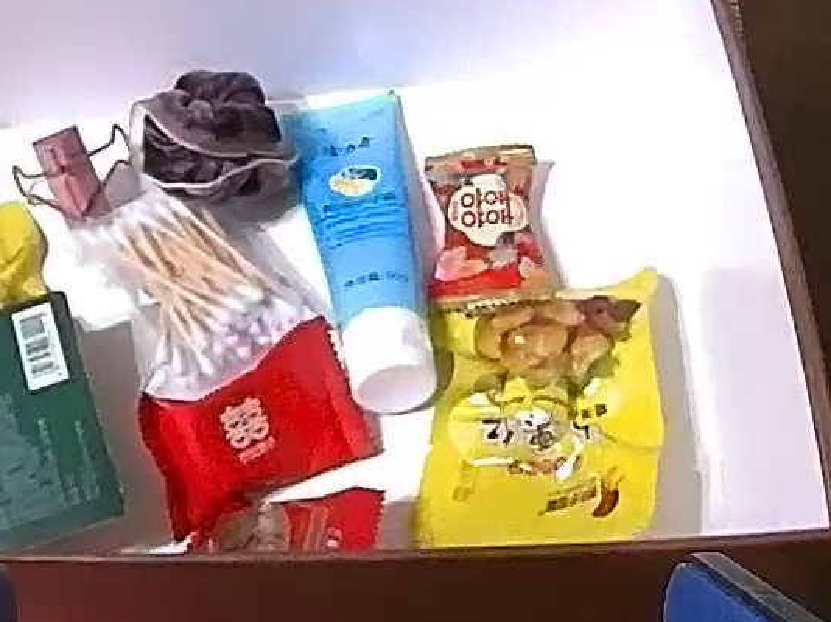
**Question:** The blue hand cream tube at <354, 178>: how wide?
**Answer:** 3.2 centimetres.

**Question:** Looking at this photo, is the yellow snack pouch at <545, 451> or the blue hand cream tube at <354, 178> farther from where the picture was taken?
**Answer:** The blue hand cream tube.

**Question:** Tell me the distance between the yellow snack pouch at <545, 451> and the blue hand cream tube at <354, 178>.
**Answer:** 12.9 centimetres.

